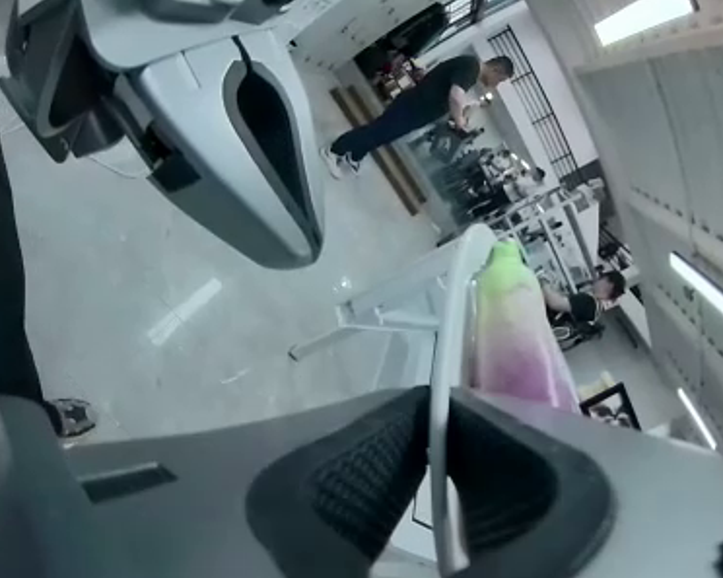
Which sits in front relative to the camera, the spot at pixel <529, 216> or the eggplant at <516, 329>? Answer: The eggplant at <516, 329>.
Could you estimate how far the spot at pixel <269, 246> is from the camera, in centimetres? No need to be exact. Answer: Approx. 12 centimetres.
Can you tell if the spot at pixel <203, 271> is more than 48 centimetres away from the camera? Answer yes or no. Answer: Yes.
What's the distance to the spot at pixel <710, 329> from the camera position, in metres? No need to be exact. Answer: Approx. 1.90 metres.
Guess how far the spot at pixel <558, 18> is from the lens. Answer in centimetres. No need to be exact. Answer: Approx. 193 centimetres.
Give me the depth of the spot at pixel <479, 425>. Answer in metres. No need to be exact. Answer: Approx. 0.08 metres.
